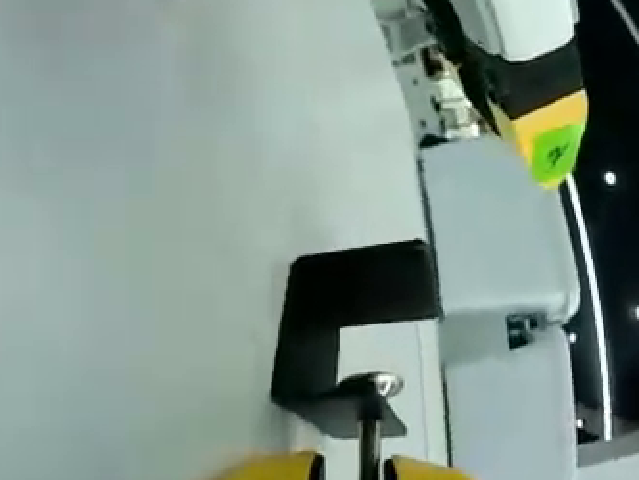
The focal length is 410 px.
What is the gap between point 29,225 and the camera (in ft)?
0.179

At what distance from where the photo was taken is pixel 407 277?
0.441 feet

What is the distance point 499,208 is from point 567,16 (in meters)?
0.727

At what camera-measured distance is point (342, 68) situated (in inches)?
11.68

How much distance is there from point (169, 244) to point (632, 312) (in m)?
4.847

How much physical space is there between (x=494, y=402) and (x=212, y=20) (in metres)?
0.732

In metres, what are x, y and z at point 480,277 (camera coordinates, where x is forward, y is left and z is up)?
(0.717, -0.302, -0.069)

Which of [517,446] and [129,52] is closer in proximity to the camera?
[129,52]

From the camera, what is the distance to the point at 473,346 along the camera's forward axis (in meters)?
0.753

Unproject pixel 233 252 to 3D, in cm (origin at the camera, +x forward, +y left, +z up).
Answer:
(11.5, 2.5, -0.3)

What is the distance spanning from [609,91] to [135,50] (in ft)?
15.269

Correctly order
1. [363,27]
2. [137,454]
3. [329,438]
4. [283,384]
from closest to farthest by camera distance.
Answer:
[137,454]
[283,384]
[329,438]
[363,27]

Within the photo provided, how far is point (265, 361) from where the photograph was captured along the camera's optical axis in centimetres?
12.0

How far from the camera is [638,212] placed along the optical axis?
3.161 meters

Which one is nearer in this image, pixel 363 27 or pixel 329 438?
pixel 329 438

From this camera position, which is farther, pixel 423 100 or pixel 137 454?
pixel 423 100

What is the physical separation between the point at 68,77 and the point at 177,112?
0.037m

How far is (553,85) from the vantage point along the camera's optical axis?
0.271 ft

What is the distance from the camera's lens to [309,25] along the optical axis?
230 mm

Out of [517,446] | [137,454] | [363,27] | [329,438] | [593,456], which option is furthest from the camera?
[593,456]

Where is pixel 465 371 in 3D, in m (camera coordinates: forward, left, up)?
(0.693, -0.269, -0.245)

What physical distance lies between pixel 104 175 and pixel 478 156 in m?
0.814

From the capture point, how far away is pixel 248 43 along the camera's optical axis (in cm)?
14.5
